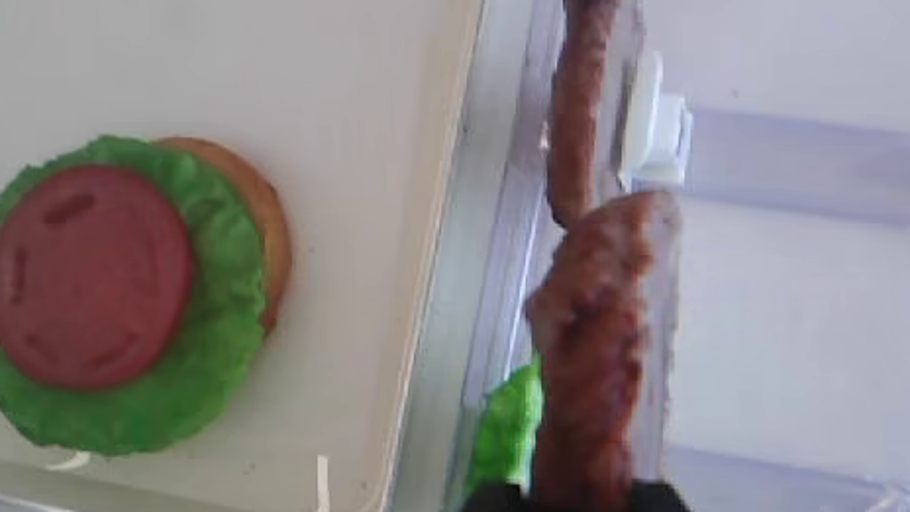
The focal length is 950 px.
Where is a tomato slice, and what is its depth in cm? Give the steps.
Location: (91, 261)
Edge pixels: (90, 165), (90, 389)
Apparent size = 389 − 165 = 224 px
True size ≈ 8.2 cm
Depth = focal length × true size ÷ apparent size = 950 × 8.2 ÷ 224 = 34.8 cm
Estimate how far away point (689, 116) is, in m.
0.347
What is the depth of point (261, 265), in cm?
34.9
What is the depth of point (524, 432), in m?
0.337
